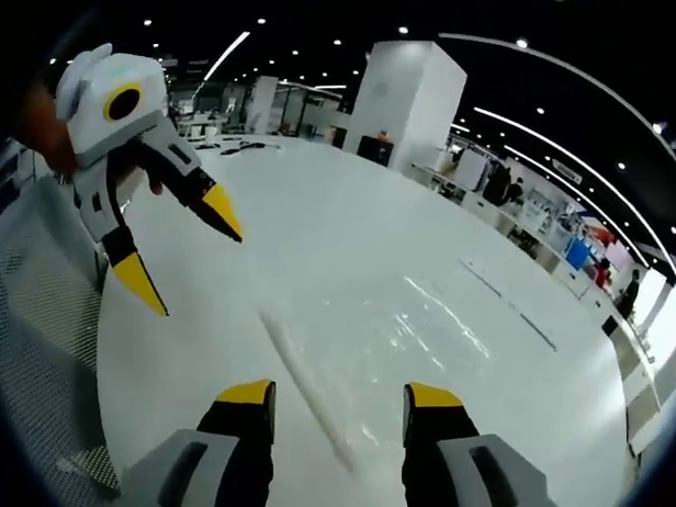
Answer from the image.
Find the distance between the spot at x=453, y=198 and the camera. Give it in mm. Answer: 2405
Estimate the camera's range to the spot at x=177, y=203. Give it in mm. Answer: 351
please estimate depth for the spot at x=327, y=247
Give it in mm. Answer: 344
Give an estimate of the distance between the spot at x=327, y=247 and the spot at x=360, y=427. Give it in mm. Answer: 251
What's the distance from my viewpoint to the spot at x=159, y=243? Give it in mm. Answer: 249
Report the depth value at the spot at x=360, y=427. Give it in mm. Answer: 138
